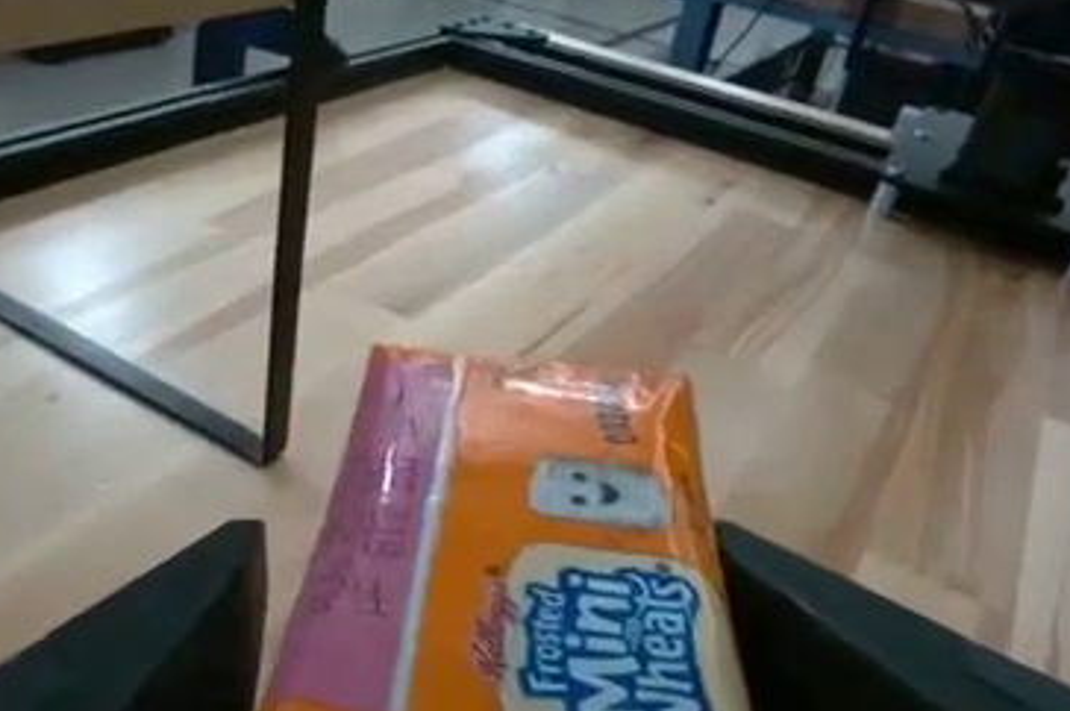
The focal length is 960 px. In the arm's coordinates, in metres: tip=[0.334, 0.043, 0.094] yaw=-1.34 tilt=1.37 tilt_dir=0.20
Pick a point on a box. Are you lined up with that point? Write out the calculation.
Box: at (521, 659)
Spot straight below the gripper: (491, 568)
Error right in the image ≈ -0.002 m
Error up in the image ≈ -0.027 m
Image right, in the arm's axes = (cos(yaw), sin(yaw)) = (cos(-1.34), sin(-1.34)) = (0.229, -0.973)
Image up, in the arm's axes = (-sin(yaw), cos(yaw)) = (0.973, 0.229)
Move = error right × image right + error up × image up = -0.002 × (0.229, -0.973) + (-0.027) × (0.973, 0.229) = (-0.027, -0.004) m
Target = tip + move = (0.334, 0.043) + (-0.027, -0.004) = (0.307, 0.039) m
Distance to move = √((-0.027)² + (-0.004)²) = 0.027 m
Lined up (within 0.02 m)? 0.027 ≥ 0.02, so no
